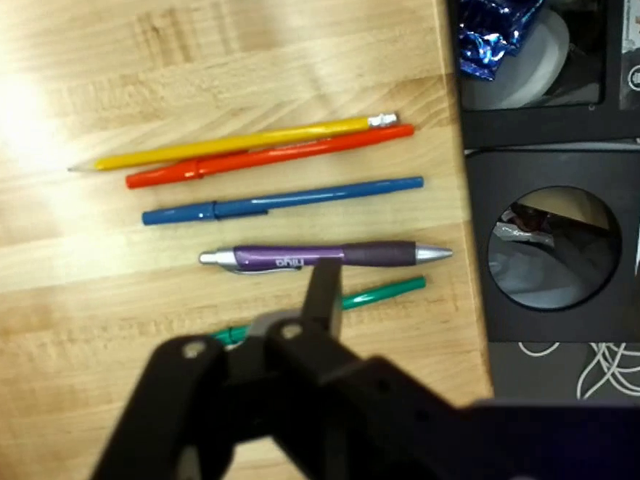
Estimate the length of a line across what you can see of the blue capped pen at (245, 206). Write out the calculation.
True span ≈ 15.2 cm
Endpoints: (142, 219), (423, 184)
Apparent span = √((423 − 142)² + (219 − 184)²) = 283 px
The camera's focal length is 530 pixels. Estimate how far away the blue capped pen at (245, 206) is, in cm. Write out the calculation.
Depth = focal length × true span ÷ apparent span = 530 × 15.2 ÷ 283 = 28.5 cm
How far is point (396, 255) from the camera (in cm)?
29.0
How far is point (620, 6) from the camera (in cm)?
74.3
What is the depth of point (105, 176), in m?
0.289
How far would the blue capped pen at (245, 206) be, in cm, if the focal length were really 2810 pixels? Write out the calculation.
Depth = focal length × true span ÷ apparent span = 2810 × 15.2 ÷ 283 = 150.9 cm
